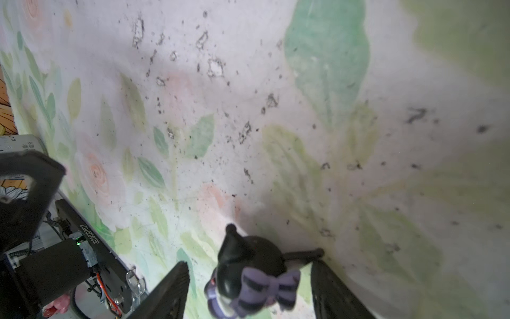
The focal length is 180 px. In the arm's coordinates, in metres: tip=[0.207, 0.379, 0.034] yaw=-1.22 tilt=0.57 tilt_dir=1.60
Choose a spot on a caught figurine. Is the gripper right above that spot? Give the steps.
Caught figurine: at (252, 281)
Going straight down, the gripper lands at: (248, 271)
Gap right in the image ≈ 0.010 m
Gap up in the image ≈ 0.010 m (measured in the arm's xy plane; from this camera angle, the point appears below the landing spot)
Image right, in the arm's axes = (cos(yaw), sin(yaw)) = (cos(-1.22), sin(-1.22)) = (0.344, -0.939)
Image up, in the arm's axes = (-sin(yaw), cos(yaw)) = (0.939, 0.344)
Move = gap right · image right + gap up · image up = 0.010 · (0.344, -0.939) + 0.010 · (0.939, 0.344) = (0.013, -0.006) m
New position = tip + move = (0.207, 0.379) + (0.013, -0.006) = (0.220, 0.373) m
Length of the move = √(0.013² + (-0.006)²) = 0.014 m
Lined up (within 0.02 m)? 0.014 < 0.02, so yes
